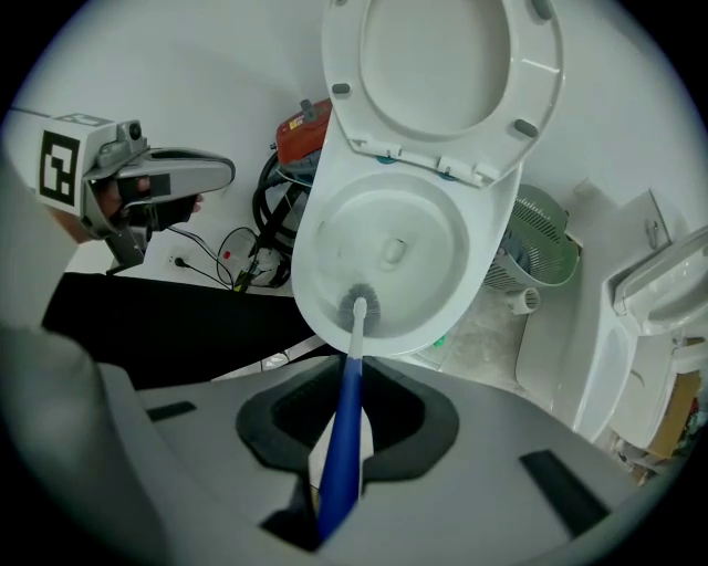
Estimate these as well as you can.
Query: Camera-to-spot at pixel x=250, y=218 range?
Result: Somewhere near 69.4 cm.
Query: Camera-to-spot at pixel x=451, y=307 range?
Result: Somewhere near 25.9 cm.
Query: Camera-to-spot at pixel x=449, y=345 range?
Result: Somewhere near 59.2 cm.
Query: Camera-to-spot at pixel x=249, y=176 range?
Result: Somewhere near 59.9 cm.
